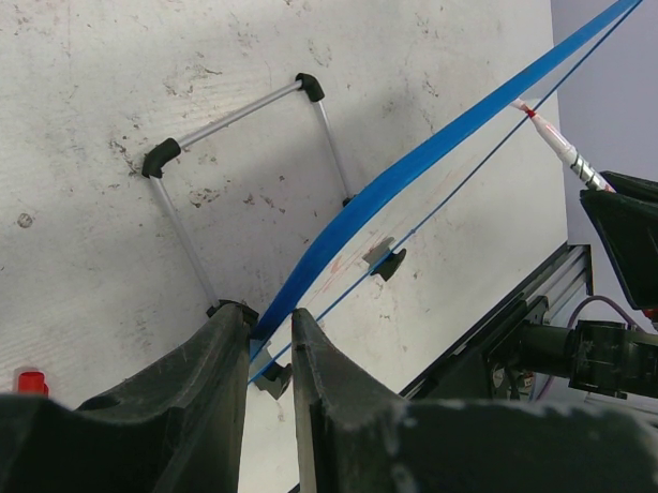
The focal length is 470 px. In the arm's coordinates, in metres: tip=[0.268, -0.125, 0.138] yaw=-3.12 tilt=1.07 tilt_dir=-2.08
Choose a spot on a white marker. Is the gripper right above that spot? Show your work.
White marker: at (567, 152)
Spot straight below the gripper: (107, 289)
Offset right in the picture ≈ 0.218 m
Offset up in the picture ≈ 0.082 m
Picture right, in the arm's axes = (cos(yaw), sin(yaw)) = (cos(-3.12), sin(-3.12)) = (-1.000, -0.022)
Picture up, in the arm's axes = (-sin(yaw), cos(yaw)) = (0.022, -1.000)
Move = offset right × picture right + offset up × picture up = 0.218 × (-1.000, -0.022) + 0.082 × (0.022, -1.000) = (-0.216, -0.087) m
New position = tip + move = (0.268, -0.125) + (-0.216, -0.087) = (0.052, -0.212) m
Distance to move = √((-0.216)² + (-0.087)²) = 0.233 m
Lined up (within 0.02 m)? 0.233 ≥ 0.02, so no
